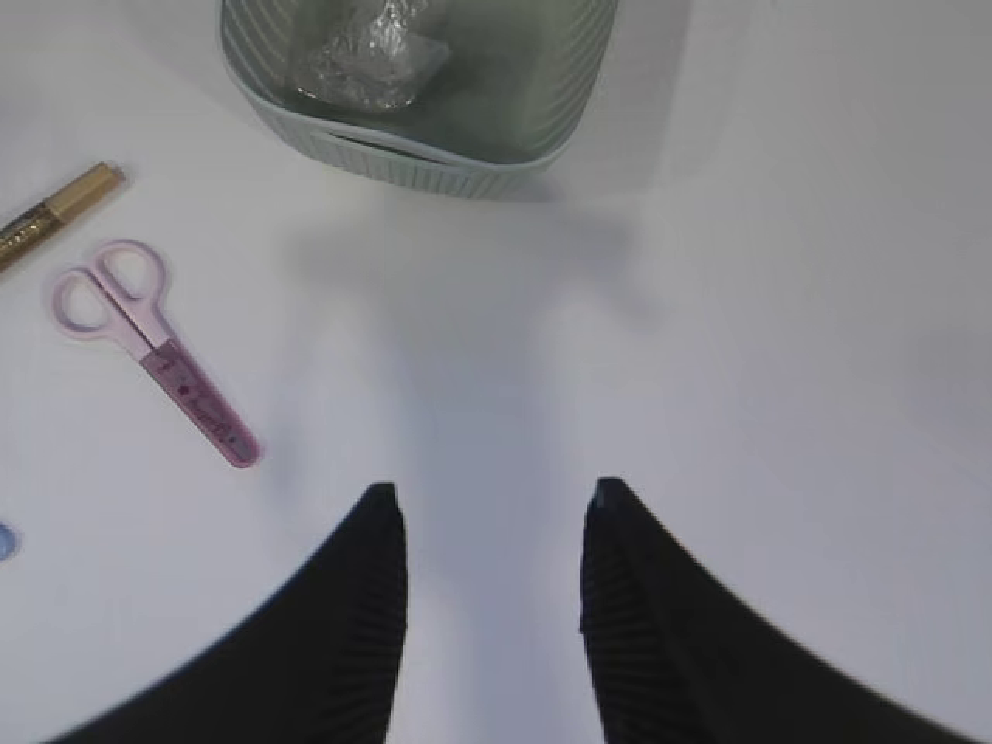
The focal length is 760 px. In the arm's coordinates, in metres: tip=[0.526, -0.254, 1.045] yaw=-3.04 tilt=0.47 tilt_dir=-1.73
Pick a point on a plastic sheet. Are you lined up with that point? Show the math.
Plastic sheet: pixel (374, 53)
Spot straight below the gripper: (413, 408)
Error right in the picture ≈ -0.018 m
Error up in the picture ≈ 0.167 m
Picture right, in the arm's axes = (cos(yaw), sin(yaw)) = (cos(-3.04), sin(-3.04)) = (-0.995, -0.101)
Picture up, in the arm's axes = (-sin(yaw), cos(yaw)) = (0.101, -0.995)
Move = error right · picture right + error up · picture up = -0.018 · (-0.995, -0.101) + 0.167 · (0.101, -0.995) = (0.035, -0.164) m
Target = tip + move = (0.526, -0.254) + (0.035, -0.164) = (0.561, -0.418) m
Length of the move = √(0.035² + (-0.164)²) = 0.168 m
Lined up (within 0.02 m)? 0.168 ≥ 0.02, so no
